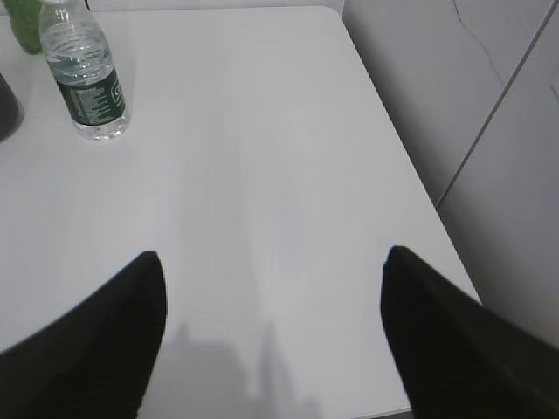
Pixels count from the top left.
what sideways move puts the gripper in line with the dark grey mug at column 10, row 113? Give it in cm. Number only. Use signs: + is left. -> 26.5
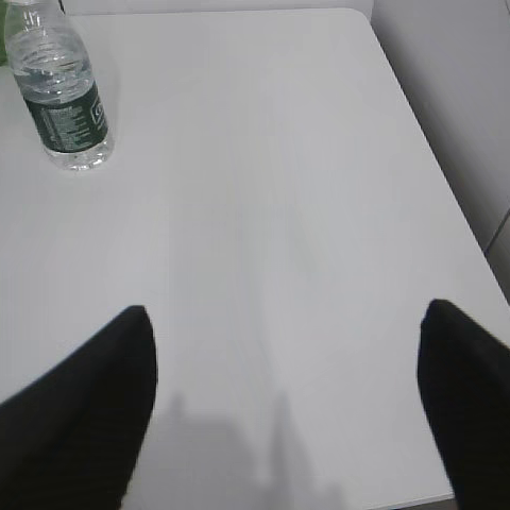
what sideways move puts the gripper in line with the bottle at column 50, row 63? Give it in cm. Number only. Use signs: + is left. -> 17.4
